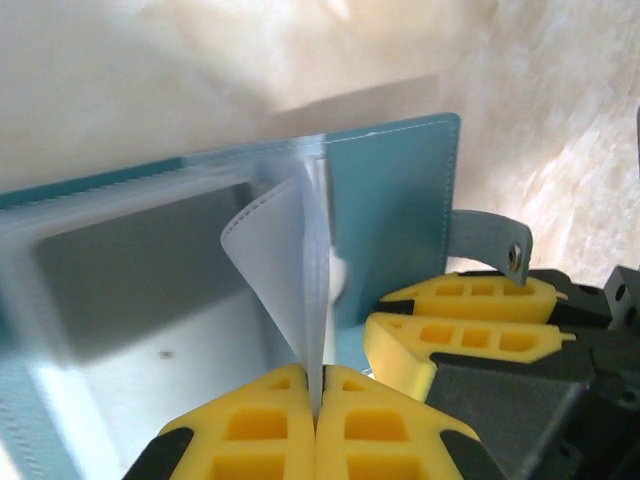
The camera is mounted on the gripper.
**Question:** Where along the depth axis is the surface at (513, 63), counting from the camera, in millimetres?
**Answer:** 187 millimetres or so.

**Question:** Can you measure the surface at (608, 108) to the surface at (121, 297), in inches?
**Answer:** They're about 12.9 inches apart.

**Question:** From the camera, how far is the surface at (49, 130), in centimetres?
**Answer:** 8.7 centimetres from the camera.

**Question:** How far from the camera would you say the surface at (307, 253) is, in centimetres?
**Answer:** Estimated at 11.3 centimetres.

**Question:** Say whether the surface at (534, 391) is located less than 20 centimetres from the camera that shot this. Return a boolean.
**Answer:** true

